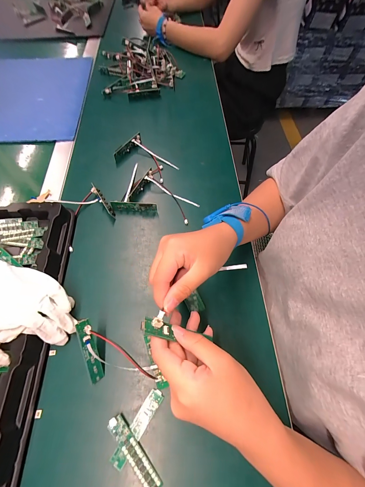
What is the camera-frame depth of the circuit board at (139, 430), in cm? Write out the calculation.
Edge pixels: (159, 390), (114, 467)
True size across the view ≈ 10.6 cm
Size in pixels = √((159 - 114)² + (467 - 390)²) = 89 px
Focal length ≈ 220 px
Depth = focal length × true size / size in pixels = 220 × 10.6 / 89 = 26.2 cm
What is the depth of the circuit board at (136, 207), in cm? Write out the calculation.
Edge pixels: (111, 205), (157, 209)
True size across the view ≈ 8.3 cm
Size in pixels = √((157 - 111)² + (209 - 205)²) = 46 px
Depth = focal length × true size / size in pixels = 220 × 8.3 / 46 = 39.7 cm
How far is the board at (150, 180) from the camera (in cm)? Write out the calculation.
Edge pixels: (136, 181), (198, 207)
True size across the view ≈ 12.6 cm
Size in pixels = √((198 - 136)² + (207 - 181)²) = 67 px
Depth = focal length × true size / size in pixels = 220 × 12.6 / 67 = 41.4 cm
